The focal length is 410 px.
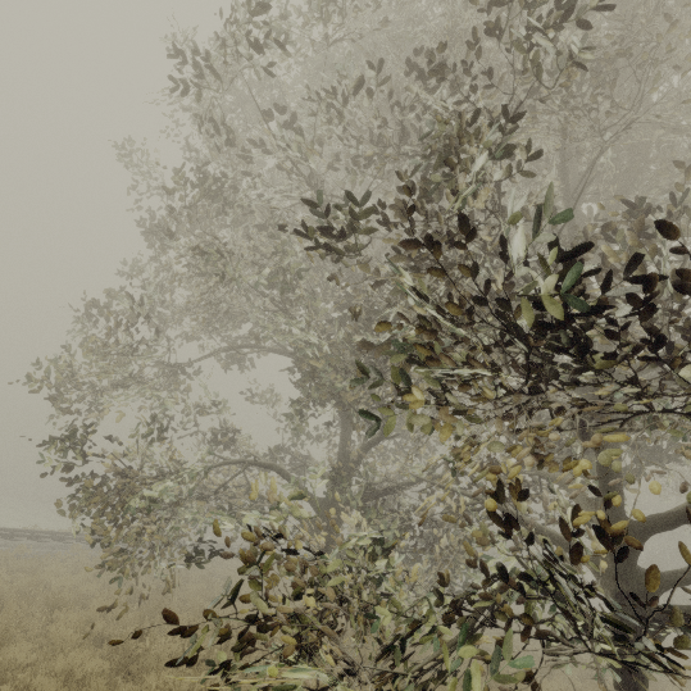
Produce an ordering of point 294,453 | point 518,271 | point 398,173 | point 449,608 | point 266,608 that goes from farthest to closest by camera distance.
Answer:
point 294,453 → point 449,608 → point 398,173 → point 266,608 → point 518,271

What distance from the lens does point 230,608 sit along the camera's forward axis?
12.7 m

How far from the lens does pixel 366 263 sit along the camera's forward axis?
15.2 ft

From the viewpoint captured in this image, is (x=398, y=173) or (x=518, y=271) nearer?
(x=518, y=271)

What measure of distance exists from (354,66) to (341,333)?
4327 millimetres

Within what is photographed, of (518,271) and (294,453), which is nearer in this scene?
(518,271)

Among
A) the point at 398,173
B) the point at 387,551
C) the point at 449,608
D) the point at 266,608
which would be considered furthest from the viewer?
the point at 387,551

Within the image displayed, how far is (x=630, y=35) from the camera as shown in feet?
20.5

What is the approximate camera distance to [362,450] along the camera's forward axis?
978 cm

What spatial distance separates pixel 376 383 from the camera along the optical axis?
3251 millimetres

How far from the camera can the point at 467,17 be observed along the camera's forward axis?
6.76 m

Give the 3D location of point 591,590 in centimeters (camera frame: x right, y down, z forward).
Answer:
(161, 161, 280)

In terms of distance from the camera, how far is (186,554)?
7.34 meters

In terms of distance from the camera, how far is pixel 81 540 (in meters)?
18.8

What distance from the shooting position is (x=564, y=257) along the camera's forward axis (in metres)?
2.28

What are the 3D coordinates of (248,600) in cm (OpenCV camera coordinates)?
(-76, 197, 314)

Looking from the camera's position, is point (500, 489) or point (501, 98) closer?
point (500, 489)

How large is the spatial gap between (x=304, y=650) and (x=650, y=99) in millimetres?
11091

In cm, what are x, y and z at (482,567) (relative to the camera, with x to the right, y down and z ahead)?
(131, 214, 405)

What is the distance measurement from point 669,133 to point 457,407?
792 cm

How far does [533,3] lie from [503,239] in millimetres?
2390

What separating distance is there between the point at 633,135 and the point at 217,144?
7977 mm

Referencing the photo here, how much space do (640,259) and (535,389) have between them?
1.17 m
